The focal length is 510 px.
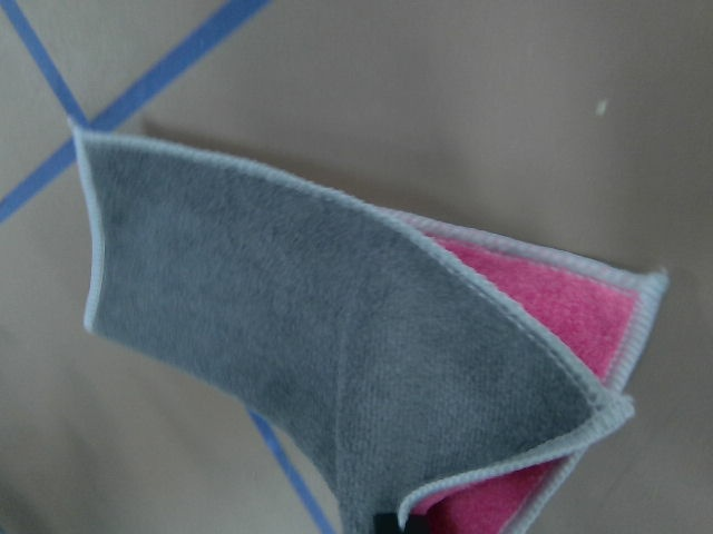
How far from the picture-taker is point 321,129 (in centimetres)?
20.1

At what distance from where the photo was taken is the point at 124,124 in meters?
0.24

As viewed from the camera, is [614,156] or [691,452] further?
[691,452]

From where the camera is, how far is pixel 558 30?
0.517 feet

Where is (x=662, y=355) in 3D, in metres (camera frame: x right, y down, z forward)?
(0.108, 0.032, 0.181)

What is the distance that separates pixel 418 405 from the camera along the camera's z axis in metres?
0.18

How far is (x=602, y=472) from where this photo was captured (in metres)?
0.21

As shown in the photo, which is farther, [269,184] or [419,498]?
[269,184]

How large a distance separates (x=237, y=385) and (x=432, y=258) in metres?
0.12

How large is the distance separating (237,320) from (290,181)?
0.07m

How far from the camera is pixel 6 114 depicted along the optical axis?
27.0 centimetres

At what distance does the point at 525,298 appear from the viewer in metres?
0.19

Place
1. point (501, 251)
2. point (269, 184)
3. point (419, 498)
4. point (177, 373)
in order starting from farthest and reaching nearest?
1. point (177, 373)
2. point (269, 184)
3. point (501, 251)
4. point (419, 498)

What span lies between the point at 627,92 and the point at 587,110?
12mm

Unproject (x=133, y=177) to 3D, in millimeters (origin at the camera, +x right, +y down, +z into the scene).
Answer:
(-105, -41, 242)

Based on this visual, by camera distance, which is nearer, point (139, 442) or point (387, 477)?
point (387, 477)

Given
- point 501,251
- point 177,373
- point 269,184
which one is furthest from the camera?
point 177,373

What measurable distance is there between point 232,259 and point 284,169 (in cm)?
4.8

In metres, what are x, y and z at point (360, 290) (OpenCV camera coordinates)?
(0.001, 0.010, 0.205)

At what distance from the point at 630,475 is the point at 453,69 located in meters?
0.17

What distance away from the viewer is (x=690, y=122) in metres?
0.15

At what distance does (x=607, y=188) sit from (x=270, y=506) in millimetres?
250

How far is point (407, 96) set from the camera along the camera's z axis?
18.3cm
